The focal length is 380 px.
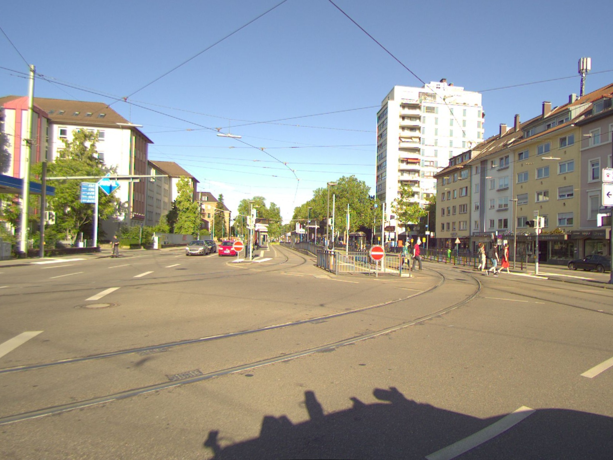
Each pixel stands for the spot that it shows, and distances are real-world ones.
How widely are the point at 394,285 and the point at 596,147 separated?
3682 cm

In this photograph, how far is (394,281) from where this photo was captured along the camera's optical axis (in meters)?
13.2

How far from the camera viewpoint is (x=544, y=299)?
9.76 m

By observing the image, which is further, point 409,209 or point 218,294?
point 409,209

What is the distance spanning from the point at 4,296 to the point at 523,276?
732 inches

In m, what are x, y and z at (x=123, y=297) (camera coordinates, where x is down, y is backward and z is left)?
(1.42, -8.50, 4.02)

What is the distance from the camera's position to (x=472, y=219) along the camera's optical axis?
58.4 metres

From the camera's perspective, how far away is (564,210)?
40044mm

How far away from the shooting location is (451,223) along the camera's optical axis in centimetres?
6544

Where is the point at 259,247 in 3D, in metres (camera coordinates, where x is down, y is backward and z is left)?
(1.79, -40.67, 4.97)

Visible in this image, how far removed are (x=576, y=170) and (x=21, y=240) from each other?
4918 centimetres

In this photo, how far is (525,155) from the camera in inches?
1834

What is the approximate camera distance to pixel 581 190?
37783 mm

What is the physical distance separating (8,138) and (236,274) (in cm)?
5417

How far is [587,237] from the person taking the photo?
38.1 metres

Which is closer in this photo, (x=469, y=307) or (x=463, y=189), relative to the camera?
(x=469, y=307)

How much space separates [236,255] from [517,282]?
2099 cm

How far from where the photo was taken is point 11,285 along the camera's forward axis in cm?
1019

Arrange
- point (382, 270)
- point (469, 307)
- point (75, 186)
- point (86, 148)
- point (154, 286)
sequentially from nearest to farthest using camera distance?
1. point (469, 307)
2. point (154, 286)
3. point (382, 270)
4. point (75, 186)
5. point (86, 148)

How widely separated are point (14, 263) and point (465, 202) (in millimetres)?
57950

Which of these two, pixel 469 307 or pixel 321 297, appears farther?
pixel 321 297

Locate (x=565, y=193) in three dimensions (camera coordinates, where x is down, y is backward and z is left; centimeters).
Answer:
(-382, -4006, -2836)

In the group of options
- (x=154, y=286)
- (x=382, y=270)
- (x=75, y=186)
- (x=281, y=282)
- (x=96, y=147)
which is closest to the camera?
(x=154, y=286)
